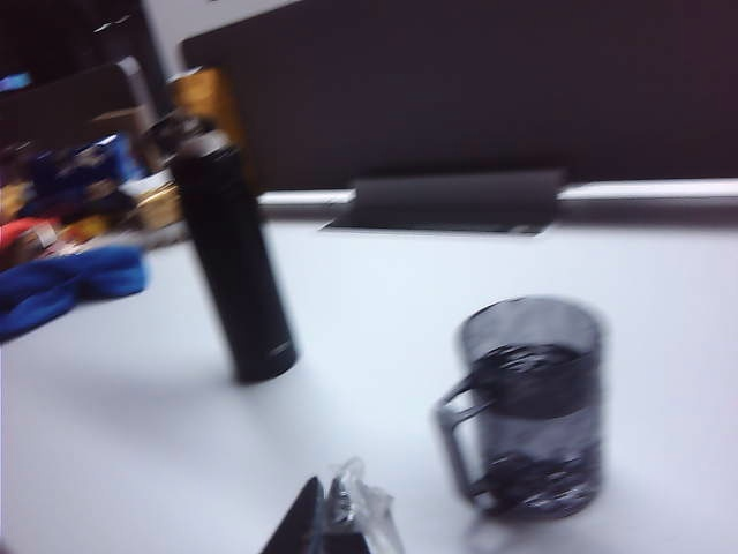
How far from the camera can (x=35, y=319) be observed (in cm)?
73.4

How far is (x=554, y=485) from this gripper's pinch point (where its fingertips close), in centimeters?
22.1

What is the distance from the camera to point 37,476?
0.417m

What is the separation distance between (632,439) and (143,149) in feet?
3.474

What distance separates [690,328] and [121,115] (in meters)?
1.076

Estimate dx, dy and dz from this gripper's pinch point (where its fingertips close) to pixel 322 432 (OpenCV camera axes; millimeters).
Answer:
(-31, 80, 297)

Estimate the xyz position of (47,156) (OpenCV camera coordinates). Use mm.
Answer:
(-621, -225, 998)

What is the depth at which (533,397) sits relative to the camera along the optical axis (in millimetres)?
255

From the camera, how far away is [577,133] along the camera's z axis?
2.249ft

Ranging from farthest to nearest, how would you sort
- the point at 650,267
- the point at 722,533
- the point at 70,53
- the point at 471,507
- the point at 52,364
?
the point at 70,53, the point at 52,364, the point at 650,267, the point at 471,507, the point at 722,533

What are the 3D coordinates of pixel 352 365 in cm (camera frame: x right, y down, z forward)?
(-2.1, 8.0, 46.9)

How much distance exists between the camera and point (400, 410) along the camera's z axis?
39.8 cm

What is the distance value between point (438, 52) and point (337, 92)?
0.205 m

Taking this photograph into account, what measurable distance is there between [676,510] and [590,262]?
0.317 metres

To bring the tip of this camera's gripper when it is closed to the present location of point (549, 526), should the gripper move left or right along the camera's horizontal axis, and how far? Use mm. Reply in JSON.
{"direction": "right", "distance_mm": 102}

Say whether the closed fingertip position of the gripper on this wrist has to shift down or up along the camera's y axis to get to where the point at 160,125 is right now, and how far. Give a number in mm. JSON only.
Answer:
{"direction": "up", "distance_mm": 163}

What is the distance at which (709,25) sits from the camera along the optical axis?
0.553 meters

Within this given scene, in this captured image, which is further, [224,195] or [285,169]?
[285,169]

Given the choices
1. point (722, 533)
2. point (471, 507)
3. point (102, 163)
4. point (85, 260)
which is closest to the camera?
point (722, 533)

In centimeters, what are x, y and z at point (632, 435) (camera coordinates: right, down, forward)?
(16.0, 10.0, 32.8)

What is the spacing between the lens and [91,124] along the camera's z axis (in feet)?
3.623

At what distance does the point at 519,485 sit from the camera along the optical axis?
0.926 ft

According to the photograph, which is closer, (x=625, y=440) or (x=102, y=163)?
(x=625, y=440)

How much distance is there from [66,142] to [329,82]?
0.667 meters

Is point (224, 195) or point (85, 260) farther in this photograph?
point (85, 260)

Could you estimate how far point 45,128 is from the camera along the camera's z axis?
1.162 metres

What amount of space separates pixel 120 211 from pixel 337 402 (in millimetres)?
791
